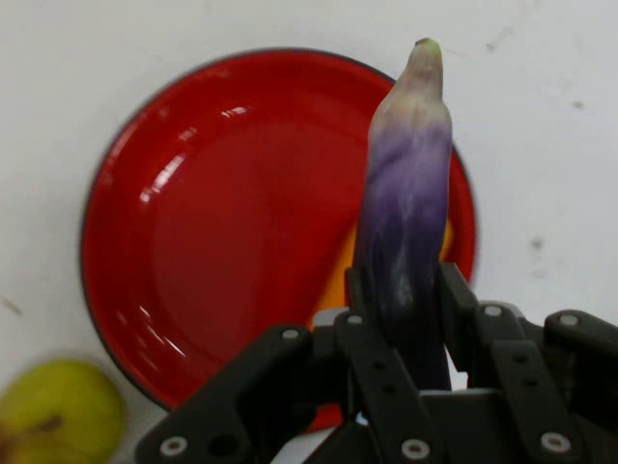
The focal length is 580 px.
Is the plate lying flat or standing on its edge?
Lying flat

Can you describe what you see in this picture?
My black gripper is holding a purple eggplant above a red plate with an orange item on it, and a yellow-green fruit sits nearby on a white surface.

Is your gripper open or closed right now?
Closed around an object

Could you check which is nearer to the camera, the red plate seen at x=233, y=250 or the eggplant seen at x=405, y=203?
The eggplant is the nearer one.

